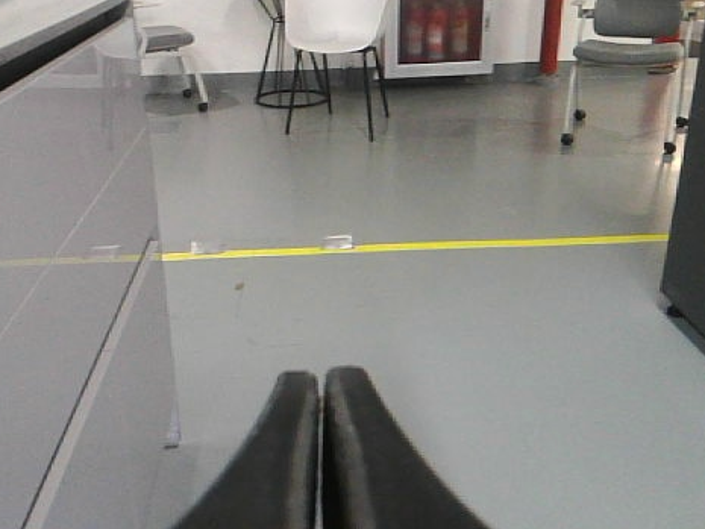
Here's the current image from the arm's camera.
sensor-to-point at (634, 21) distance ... 363 centimeters
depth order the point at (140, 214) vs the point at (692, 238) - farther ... the point at (692, 238)
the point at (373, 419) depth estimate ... 10 centimeters
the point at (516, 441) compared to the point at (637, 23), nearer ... the point at (516, 441)
